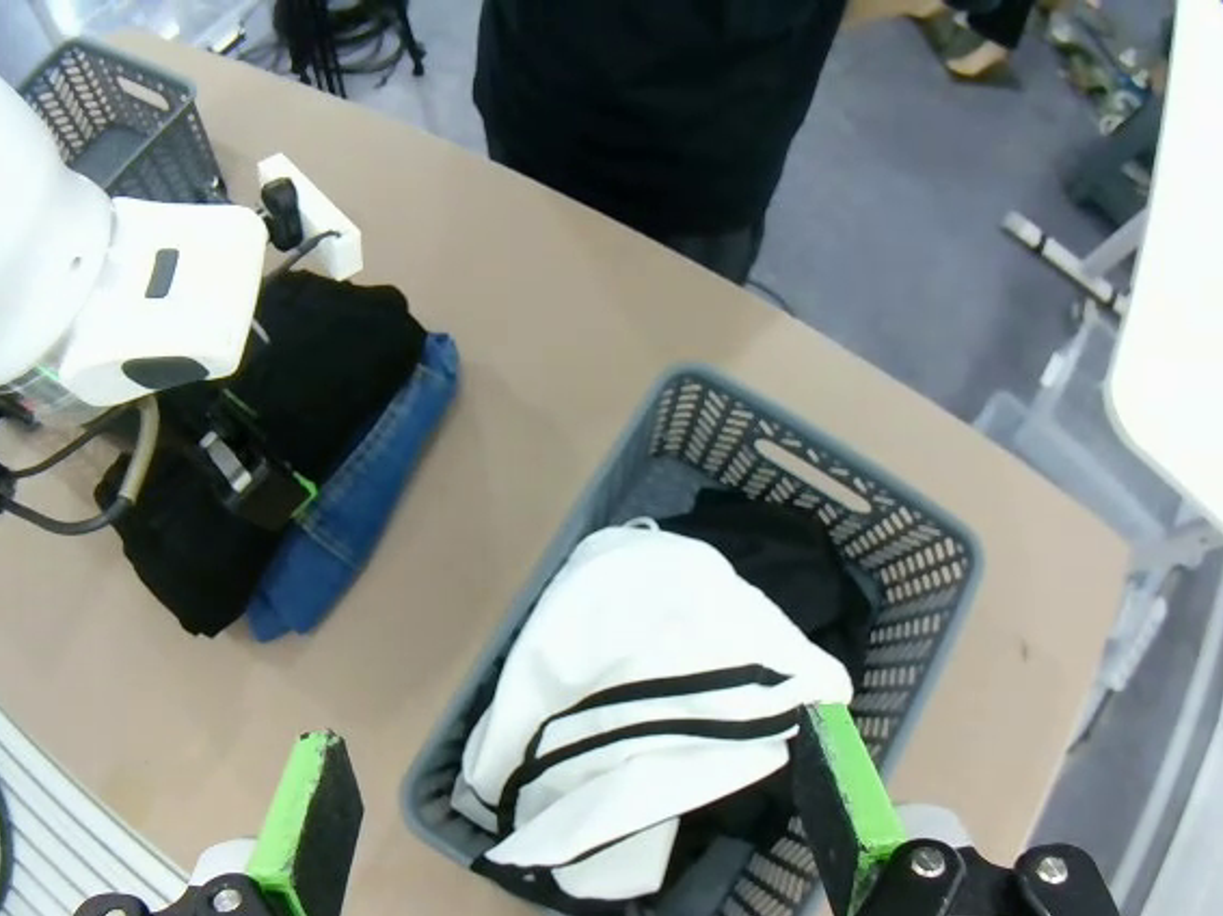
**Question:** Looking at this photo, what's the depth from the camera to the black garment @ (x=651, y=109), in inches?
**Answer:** The camera is 22.7 in from the black garment @ (x=651, y=109).

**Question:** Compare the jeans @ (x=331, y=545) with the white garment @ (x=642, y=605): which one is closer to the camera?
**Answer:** That would be the white garment.

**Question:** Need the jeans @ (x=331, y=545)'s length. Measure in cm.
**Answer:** 22.8 cm.

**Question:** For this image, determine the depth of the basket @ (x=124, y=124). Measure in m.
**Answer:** The depth is 0.592 m.

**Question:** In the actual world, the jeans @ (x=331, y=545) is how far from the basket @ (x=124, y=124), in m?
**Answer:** approx 0.525 m

